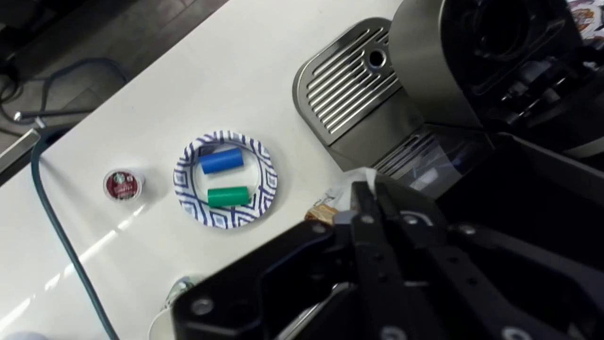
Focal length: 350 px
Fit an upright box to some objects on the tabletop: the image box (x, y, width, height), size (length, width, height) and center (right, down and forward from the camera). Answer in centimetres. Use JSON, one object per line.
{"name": "patterned paper bowl", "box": [173, 130, 104, 99], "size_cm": [14.7, 14.6, 3.6], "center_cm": [-11.6, 1.4, 53.4]}

